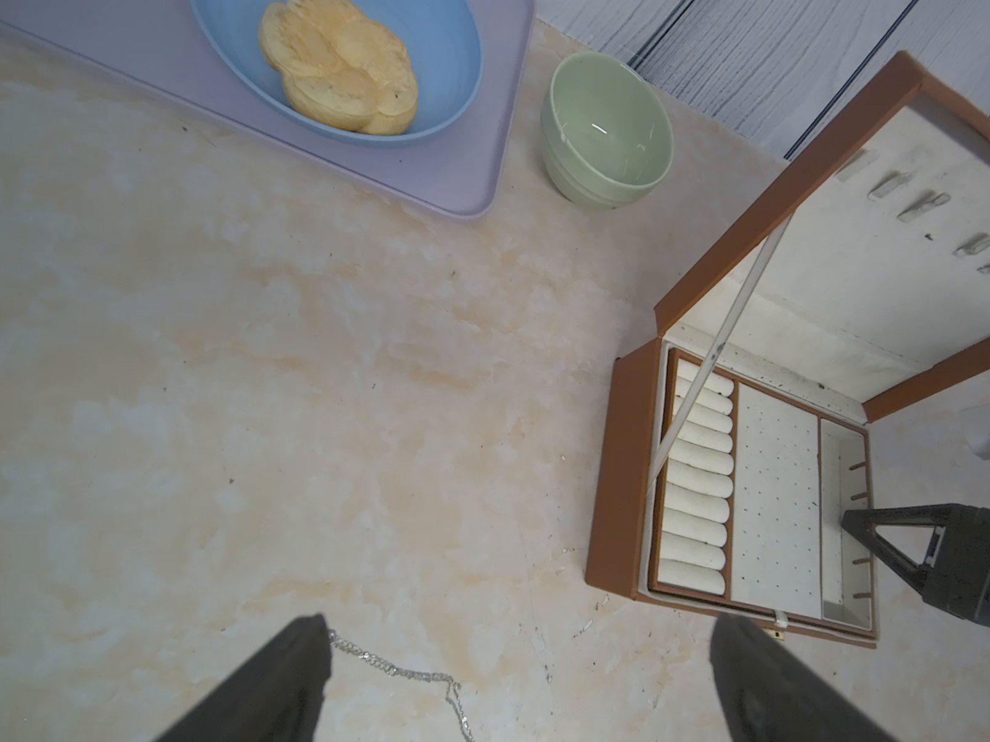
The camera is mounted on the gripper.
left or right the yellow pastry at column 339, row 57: left
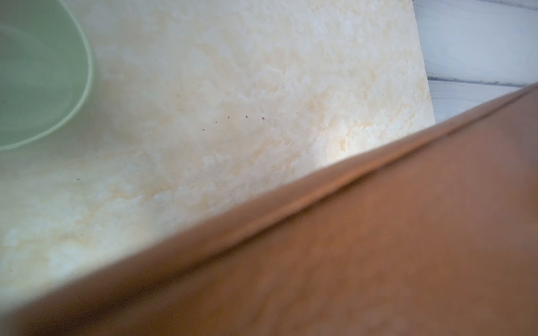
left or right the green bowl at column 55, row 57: left
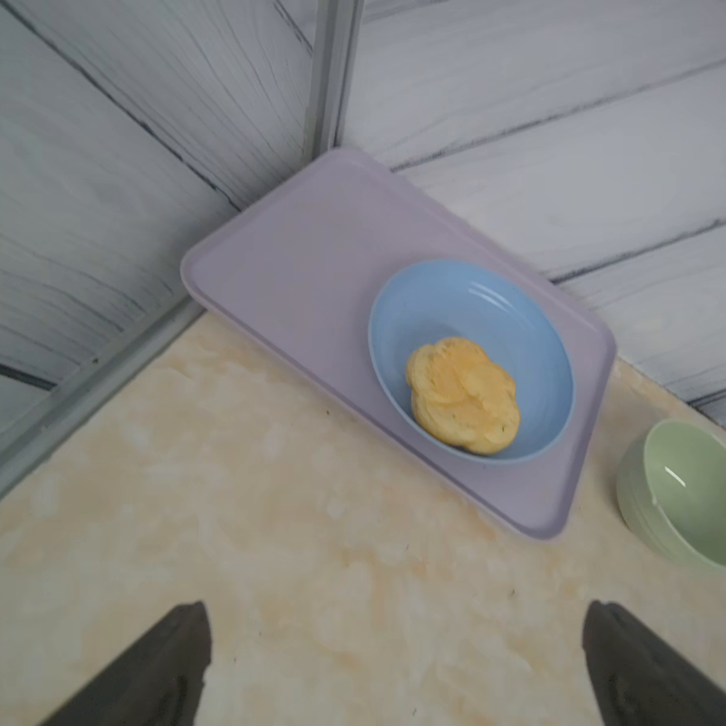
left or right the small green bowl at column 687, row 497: right
